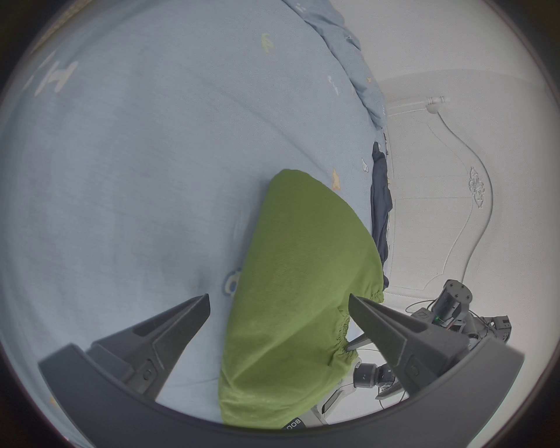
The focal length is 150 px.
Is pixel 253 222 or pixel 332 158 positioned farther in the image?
pixel 332 158

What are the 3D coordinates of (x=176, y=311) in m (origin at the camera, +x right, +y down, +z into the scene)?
(-0.053, 0.044, 0.061)

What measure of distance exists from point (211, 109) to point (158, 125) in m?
0.04

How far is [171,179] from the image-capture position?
0.08 meters

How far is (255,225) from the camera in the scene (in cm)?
12.3

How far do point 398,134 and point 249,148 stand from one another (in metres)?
1.21

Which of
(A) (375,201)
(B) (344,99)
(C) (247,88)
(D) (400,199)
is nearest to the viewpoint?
(C) (247,88)

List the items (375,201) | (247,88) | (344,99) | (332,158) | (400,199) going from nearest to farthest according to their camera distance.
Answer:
1. (247,88)
2. (332,158)
3. (344,99)
4. (375,201)
5. (400,199)

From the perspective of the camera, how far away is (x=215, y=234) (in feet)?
0.33

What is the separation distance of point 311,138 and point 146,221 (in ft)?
0.65

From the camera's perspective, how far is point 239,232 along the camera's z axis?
0.11m

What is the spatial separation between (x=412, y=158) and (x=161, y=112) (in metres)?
1.15

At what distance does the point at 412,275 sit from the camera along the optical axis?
613mm

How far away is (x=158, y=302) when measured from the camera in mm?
70

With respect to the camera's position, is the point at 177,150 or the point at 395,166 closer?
the point at 177,150

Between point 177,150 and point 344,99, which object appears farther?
point 344,99

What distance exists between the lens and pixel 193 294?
0.09 metres

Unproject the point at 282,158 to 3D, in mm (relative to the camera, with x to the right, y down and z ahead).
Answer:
(3, -66, 143)

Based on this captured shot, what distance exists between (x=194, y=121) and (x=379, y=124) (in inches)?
32.42

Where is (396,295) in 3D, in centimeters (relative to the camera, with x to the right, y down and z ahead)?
(63.3, 38.8, 64.7)

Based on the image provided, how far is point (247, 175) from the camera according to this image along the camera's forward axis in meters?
0.12

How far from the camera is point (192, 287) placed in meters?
0.09

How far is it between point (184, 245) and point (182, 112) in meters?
0.09
